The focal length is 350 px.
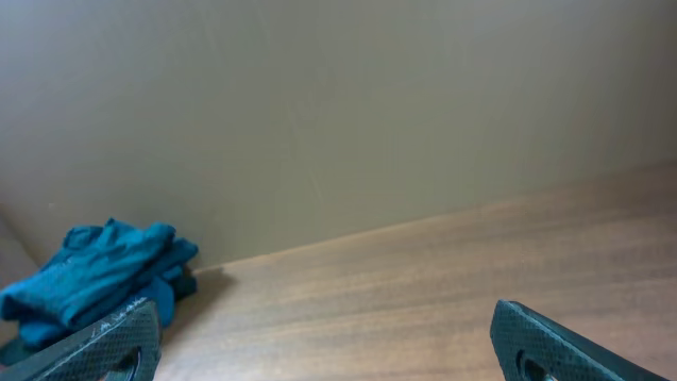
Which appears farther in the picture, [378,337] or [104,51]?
[104,51]

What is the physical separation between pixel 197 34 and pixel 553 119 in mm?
587

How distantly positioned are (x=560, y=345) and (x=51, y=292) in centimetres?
66.4

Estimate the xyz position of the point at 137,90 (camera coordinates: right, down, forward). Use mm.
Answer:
(-372, -184, 629)

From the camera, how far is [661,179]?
1.606ft

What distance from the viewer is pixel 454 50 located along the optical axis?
0.513 metres

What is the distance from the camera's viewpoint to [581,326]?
0.329 m

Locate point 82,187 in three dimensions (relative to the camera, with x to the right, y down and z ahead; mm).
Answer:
(-567, -6, 749)

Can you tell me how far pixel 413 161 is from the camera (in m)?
0.594

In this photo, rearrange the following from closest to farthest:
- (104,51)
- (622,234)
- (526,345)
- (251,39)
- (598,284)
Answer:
(526,345) → (598,284) → (622,234) → (251,39) → (104,51)

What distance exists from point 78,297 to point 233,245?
288 mm

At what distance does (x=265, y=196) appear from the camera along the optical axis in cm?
67.5

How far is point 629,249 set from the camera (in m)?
0.395

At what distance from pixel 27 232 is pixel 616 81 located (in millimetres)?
1252

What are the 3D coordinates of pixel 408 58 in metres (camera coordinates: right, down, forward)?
(0.108, -0.203, 0.528)

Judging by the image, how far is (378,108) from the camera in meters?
0.568

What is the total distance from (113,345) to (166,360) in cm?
53.4

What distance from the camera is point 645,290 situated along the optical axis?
0.340 metres

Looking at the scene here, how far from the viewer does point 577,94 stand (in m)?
0.508

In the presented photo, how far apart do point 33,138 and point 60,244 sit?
27.2 centimetres

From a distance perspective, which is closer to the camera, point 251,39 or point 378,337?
point 378,337

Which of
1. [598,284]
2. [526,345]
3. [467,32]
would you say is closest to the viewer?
[526,345]

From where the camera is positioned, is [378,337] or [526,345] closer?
[526,345]
